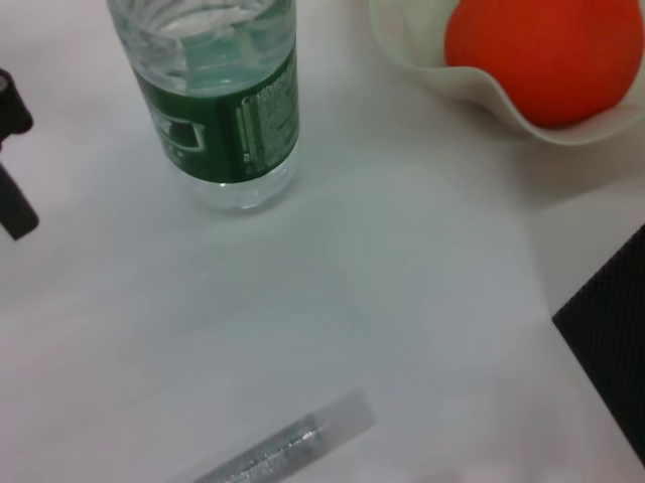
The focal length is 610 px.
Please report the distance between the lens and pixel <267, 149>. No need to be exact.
24 cm
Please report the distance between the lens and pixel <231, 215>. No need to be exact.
27 cm
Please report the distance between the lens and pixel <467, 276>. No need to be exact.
26 cm
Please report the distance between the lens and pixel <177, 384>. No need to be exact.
24 cm
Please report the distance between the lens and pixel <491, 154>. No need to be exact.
29 cm
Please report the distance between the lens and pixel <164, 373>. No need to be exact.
24 cm
